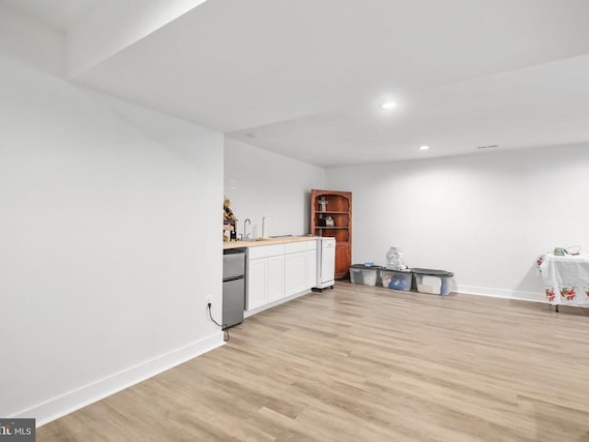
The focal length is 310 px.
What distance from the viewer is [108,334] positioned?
7.42ft

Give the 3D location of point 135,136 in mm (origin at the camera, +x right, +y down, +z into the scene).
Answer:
(-1256, -670, 2425)

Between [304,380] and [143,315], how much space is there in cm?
140

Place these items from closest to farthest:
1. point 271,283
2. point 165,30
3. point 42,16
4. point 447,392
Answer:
point 165,30, point 42,16, point 447,392, point 271,283

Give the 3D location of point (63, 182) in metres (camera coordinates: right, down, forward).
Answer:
(-1.51, -0.25, 2.01)

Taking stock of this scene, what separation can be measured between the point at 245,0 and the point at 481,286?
5.73 meters

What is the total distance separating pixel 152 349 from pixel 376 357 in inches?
77.6

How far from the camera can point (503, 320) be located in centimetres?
397

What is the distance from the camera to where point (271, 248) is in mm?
4219

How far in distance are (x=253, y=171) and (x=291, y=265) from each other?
5.32 feet

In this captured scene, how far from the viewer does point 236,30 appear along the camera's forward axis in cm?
148

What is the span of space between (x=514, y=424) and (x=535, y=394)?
0.51 metres

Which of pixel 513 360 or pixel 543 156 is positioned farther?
pixel 543 156

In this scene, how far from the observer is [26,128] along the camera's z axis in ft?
6.07

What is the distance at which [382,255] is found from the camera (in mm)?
6293

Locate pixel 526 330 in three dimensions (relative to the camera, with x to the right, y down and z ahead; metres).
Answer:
(2.72, 1.29, 3.59)

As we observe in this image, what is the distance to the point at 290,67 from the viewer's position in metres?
1.83

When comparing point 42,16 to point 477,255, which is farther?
point 477,255

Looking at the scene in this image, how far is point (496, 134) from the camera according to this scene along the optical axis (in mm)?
4088

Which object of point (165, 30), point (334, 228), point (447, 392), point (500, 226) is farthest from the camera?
point (334, 228)

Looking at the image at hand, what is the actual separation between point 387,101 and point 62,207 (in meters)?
2.82

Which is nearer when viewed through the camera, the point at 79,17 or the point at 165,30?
the point at 165,30

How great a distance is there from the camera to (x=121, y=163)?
7.64 ft
